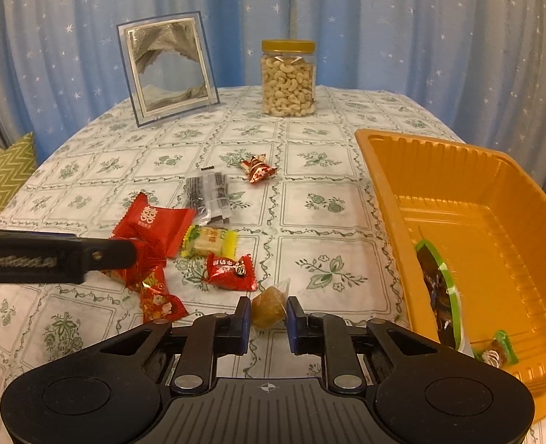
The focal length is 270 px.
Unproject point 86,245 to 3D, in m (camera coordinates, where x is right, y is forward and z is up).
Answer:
(-0.095, 0.115, -0.010)

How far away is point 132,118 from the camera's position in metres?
0.518

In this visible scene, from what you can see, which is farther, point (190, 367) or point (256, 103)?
point (256, 103)

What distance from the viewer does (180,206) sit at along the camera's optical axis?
270 mm

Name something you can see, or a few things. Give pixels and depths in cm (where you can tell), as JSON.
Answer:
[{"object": "yellow-green candy", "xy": [210, 238], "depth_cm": 21.2}, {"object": "small red candy", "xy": [230, 273], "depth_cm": 18.7}, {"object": "green zigzag cushion", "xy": [3, 178]}, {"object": "red foil candy", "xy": [257, 167], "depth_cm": 29.5}, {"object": "black-seed bar", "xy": [207, 192], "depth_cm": 24.9}, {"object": "orange tray", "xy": [461, 189], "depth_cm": 25.6}]

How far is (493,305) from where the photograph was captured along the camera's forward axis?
16.3cm

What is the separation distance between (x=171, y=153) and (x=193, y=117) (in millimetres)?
152

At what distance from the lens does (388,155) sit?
9.97 inches

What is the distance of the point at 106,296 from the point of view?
0.600 feet

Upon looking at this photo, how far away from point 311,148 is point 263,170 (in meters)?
0.093

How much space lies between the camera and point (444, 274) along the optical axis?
0.148 metres

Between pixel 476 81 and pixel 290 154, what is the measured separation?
0.761 metres

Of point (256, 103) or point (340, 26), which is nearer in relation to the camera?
point (256, 103)

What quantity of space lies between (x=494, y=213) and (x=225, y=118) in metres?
0.437

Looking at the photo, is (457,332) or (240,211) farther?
(240,211)

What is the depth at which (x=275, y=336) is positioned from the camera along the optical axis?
161mm

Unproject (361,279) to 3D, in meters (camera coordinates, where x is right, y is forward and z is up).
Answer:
(0.066, 0.193, -0.042)

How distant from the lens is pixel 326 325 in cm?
8.7
